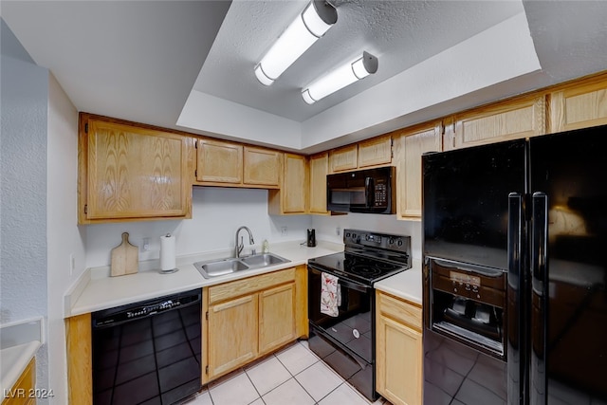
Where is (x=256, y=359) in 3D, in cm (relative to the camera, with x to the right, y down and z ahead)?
(-43, 143, 210)

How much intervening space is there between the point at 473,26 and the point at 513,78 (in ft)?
1.10

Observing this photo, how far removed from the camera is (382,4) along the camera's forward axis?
1062 millimetres

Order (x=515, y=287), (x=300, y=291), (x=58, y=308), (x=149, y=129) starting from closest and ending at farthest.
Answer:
(x=515, y=287)
(x=58, y=308)
(x=149, y=129)
(x=300, y=291)

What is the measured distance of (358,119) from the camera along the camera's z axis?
6.22 ft

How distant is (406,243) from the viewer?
2098 mm

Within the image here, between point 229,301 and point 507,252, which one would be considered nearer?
point 507,252

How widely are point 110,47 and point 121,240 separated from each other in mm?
1554

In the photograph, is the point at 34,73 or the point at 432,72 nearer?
the point at 34,73

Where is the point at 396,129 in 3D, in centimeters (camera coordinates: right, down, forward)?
(77, -60, 190)

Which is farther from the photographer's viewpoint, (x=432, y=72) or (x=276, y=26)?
(x=432, y=72)

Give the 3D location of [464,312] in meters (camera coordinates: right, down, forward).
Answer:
(0.87, 0.60, 1.25)

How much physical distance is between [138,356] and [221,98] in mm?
1990

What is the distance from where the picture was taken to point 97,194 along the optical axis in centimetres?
160

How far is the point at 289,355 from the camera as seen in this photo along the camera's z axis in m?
2.19

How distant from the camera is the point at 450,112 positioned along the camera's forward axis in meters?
1.54

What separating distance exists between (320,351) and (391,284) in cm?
103

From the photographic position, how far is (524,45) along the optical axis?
1.08 m

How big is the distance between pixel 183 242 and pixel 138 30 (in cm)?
181

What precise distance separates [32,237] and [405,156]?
226 centimetres

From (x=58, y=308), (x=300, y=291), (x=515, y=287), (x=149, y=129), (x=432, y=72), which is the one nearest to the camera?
(x=515, y=287)

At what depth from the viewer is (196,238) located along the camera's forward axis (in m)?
2.30

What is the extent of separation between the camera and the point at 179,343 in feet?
5.33
